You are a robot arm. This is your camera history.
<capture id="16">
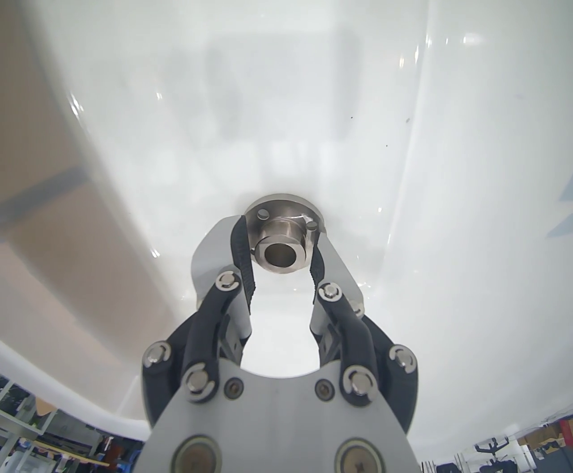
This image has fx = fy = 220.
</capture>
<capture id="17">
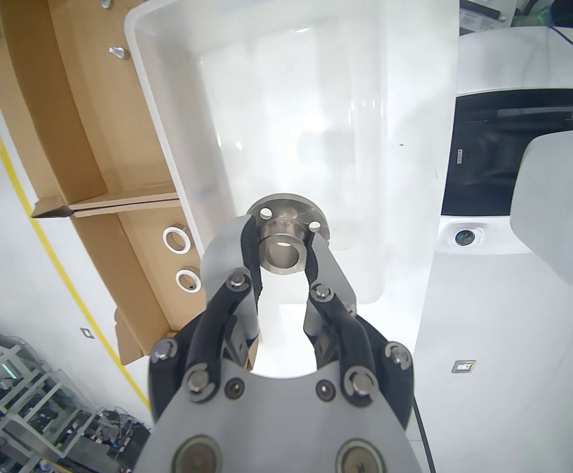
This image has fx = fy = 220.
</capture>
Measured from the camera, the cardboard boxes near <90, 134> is thirty-one centimetres away.
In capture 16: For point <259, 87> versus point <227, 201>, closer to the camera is point <259, 87>.
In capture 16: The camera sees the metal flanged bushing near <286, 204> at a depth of fourteen centimetres.
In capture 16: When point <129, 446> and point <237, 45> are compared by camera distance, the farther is point <129, 446>.
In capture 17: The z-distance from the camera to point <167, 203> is twenty-six centimetres.
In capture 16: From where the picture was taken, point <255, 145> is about twelve centimetres away.
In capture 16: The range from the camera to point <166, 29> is ten centimetres.
